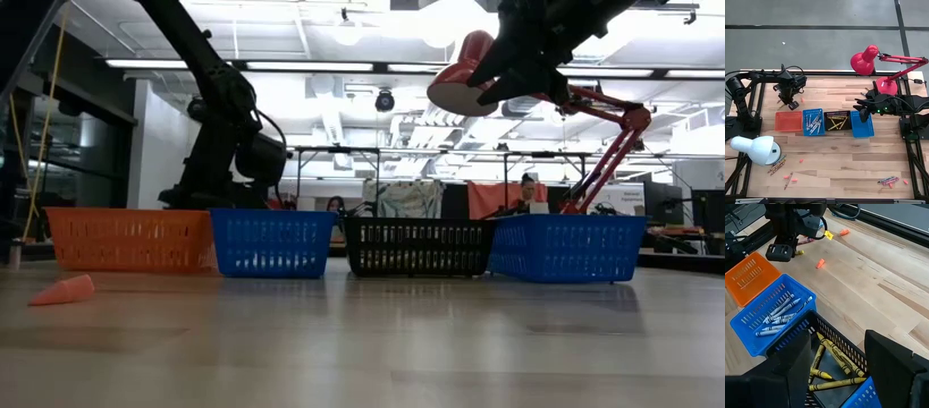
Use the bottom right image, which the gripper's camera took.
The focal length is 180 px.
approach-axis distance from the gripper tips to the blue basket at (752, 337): 24.2 cm.
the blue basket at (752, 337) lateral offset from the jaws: 16.0 cm to the left.
